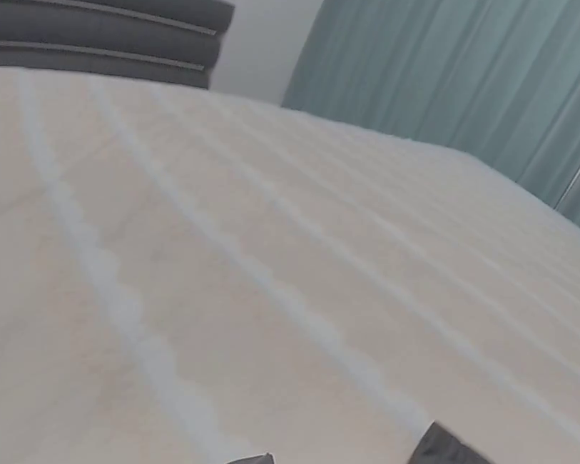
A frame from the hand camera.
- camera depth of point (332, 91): 6.5 feet
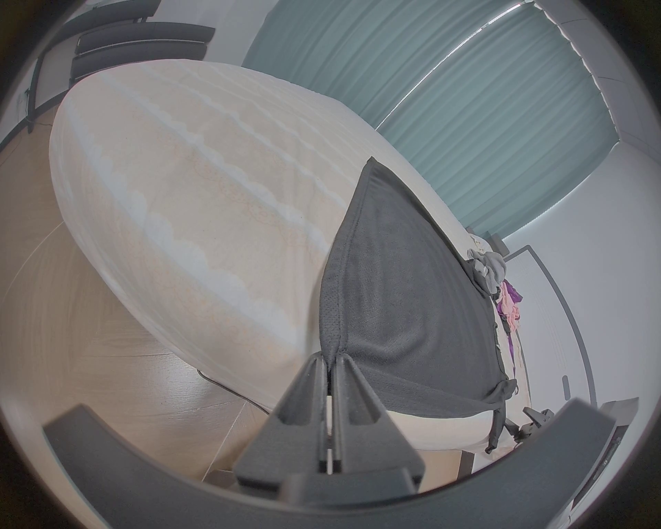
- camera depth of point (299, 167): 0.6 feet
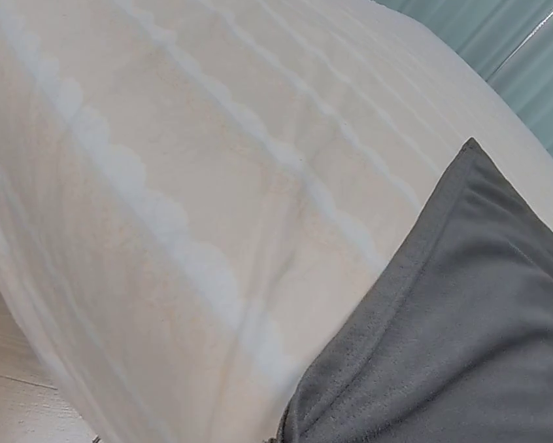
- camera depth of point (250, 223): 0.5 feet
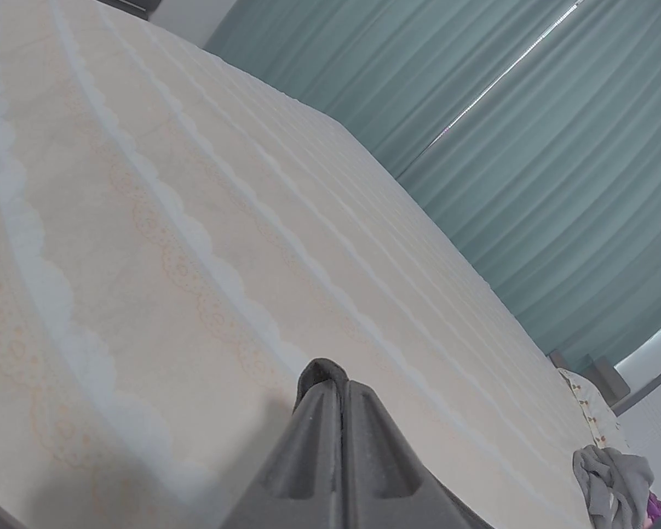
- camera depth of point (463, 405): 0.8 feet
